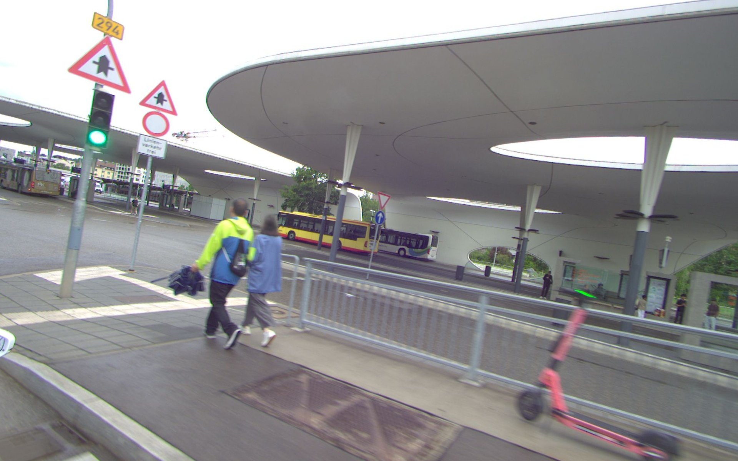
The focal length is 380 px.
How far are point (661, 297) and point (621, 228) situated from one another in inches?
704

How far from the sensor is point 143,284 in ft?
25.2

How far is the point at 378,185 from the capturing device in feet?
117

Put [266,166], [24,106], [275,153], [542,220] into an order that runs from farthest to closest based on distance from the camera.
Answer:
1. [266,166]
2. [542,220]
3. [24,106]
4. [275,153]

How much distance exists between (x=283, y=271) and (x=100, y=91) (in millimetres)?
3942

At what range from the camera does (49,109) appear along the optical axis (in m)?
33.1

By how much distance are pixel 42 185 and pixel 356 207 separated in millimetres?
35979

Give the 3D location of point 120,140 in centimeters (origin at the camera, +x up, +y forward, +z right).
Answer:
(977, 3830, -2526)

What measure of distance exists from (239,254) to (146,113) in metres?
6.72

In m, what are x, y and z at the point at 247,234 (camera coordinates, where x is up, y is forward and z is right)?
(0.07, 4.45, -1.45)

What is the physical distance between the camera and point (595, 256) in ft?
129

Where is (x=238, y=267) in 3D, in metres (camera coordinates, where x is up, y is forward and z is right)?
(-0.29, 4.30, -1.50)

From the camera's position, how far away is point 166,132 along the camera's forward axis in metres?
9.20

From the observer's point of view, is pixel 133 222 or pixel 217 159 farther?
pixel 217 159

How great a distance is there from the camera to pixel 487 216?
4442cm

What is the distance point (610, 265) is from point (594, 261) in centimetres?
141

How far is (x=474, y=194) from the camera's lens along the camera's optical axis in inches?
1226

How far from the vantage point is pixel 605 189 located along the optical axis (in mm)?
21499

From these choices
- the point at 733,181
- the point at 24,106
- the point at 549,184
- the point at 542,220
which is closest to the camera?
the point at 733,181

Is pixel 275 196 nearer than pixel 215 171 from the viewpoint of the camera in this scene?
No

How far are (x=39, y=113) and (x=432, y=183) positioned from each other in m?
34.5

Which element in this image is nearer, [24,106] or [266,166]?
[24,106]

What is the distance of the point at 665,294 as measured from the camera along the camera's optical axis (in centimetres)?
1964
